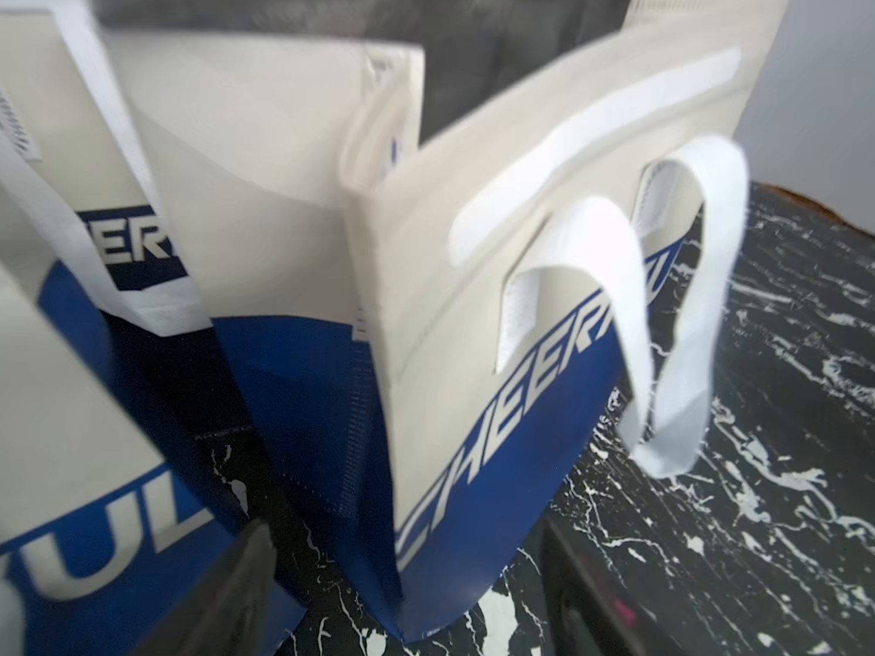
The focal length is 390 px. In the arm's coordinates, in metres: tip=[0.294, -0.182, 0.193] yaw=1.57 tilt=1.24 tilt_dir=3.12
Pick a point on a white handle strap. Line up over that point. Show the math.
White handle strap: at (564, 244)
Where the gripper would land: (396, 643)
Offset right in the image ≈ 0.033 m
Offset up in the image ≈ 0.043 m
Image right, in the arm's axes = (cos(yaw), sin(yaw)) = (cos(1.57), sin(1.57)) = (0.001, 1.000)
Image up, in the arm's axes = (-sin(yaw), cos(yaw)) = (-1.000, 0.001)
Move = offset right * image right + offset up * image up = 0.033 * (0.001, 1.000) + 0.043 * (-1.000, 0.001) = (-0.043, 0.033) m
Target = tip + move = (0.294, -0.182) + (-0.043, 0.033) = (0.251, -0.149) m
Distance to move = sqrt((-0.043)^2 + 0.033^2) = 0.054 m
Already lined up (within 0.02 m)? 0.054 >= 0.02, so no
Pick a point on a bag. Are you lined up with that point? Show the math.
Bag: at (33, 483)
Where the gripper would land: (396, 643)
Offset right in the image ≈ -0.084 m
Offset up in the image ≈ 0.006 m
Image right, in the arm's axes = (cos(yaw), sin(yaw)) = (cos(1.57), sin(1.57)) = (0.001, 1.000)
Image up, in the arm's axes = (-sin(yaw), cos(yaw)) = (-1.000, 0.001)
Move = offset right * image right + offset up * image up = -0.084 * (0.001, 1.000) + 0.006 * (-1.000, 0.001) = (-0.006, -0.084) m
Target = tip + move = (0.294, -0.182) + (-0.006, -0.084) = (0.288, -0.266) m
Distance to move = sqrt((-0.006)^2 + (-0.084)^2) = 0.084 m
Lined up (within 0.02 m)? 0.084 >= 0.02, so no
